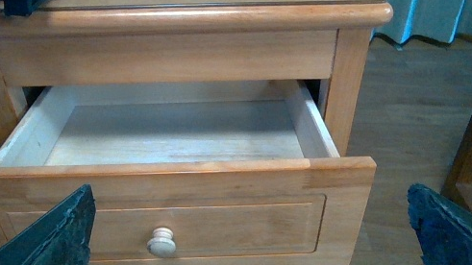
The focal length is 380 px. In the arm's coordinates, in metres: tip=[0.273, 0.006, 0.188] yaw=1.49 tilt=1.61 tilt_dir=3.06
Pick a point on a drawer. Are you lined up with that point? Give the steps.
Drawer: pixel (161, 209)
Where the gripper would land if lowered straight down: below the picture
Gap right in the picture ≈ -0.061 m
Gap up in the picture ≈ 0.174 m
Picture right, in the arm's axes = (cos(yaw), sin(yaw)) = (cos(1.49), sin(1.49)) = (0.081, 0.997)
Picture up, in the arm's axes = (-sin(yaw), cos(yaw)) = (-0.997, 0.081)
Move = gap right × picture right + gap up × picture up = -0.061 × (0.081, 0.997) + 0.174 × (-0.997, 0.081) = (-0.178, -0.047) m
New position = tip + move = (0.273, 0.006) + (-0.178, -0.047) = (0.095, -0.041) m
Distance to move = √((-0.178)² + (-0.047)²) = 0.184 m
Lined up (within 0.02 m)? 0.184 ≥ 0.02, so no
